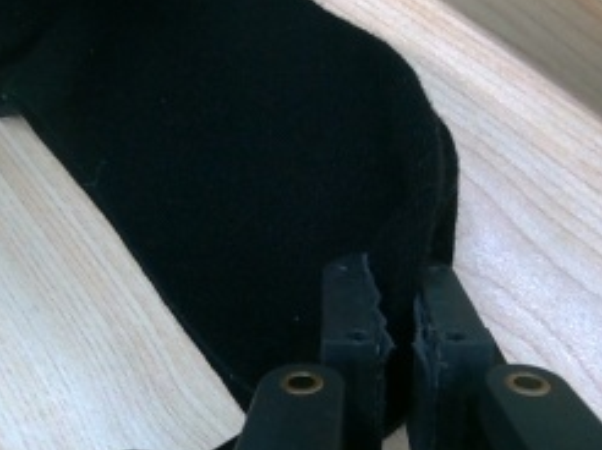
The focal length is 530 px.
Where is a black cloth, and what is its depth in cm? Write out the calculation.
Location: (233, 118)
Edge pixels: (123, 239), (362, 32)
Size in pixels = √((362 - 123)² + (239 - 32)²) = 316 px
Actual size ≈ 7.7 cm
Depth = focal length · actual size / size in pixels = 530 · 7.7 / 316 = 12.9 cm
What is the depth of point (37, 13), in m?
0.156
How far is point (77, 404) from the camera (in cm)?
13.7
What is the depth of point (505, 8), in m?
0.141
